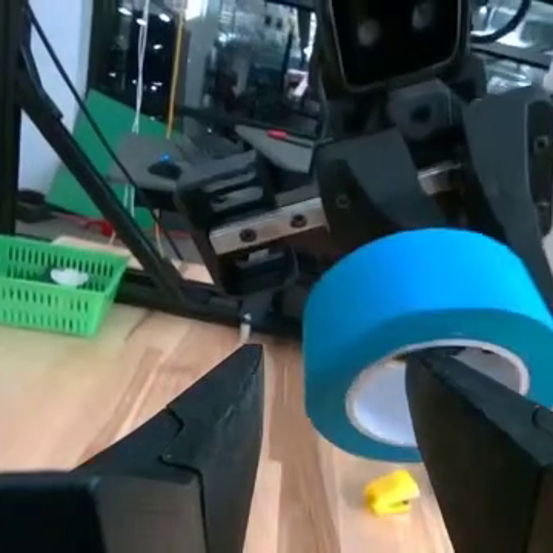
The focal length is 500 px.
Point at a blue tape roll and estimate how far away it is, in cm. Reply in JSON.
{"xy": [430, 286], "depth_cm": 10.2}
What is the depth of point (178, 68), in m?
3.17
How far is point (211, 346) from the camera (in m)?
0.55
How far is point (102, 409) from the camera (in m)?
0.41
